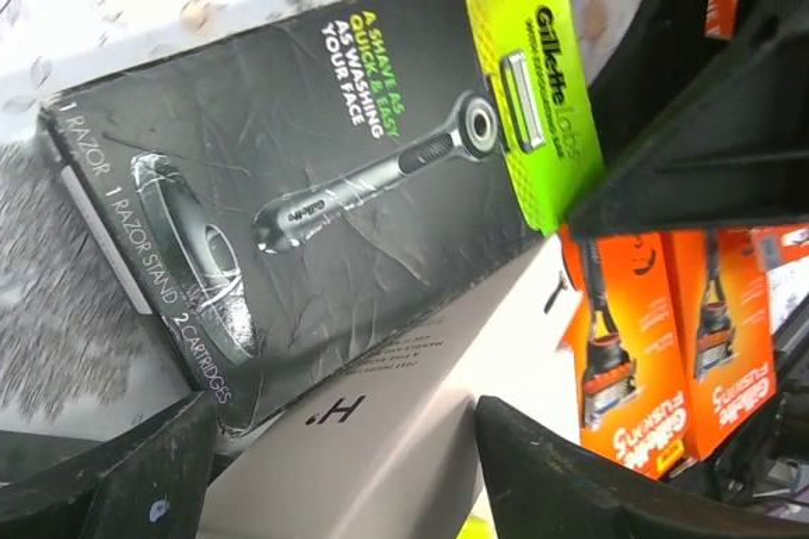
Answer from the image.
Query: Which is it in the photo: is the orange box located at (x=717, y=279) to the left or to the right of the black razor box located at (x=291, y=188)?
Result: Right
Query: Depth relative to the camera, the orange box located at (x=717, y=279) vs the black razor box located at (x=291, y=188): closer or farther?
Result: Farther
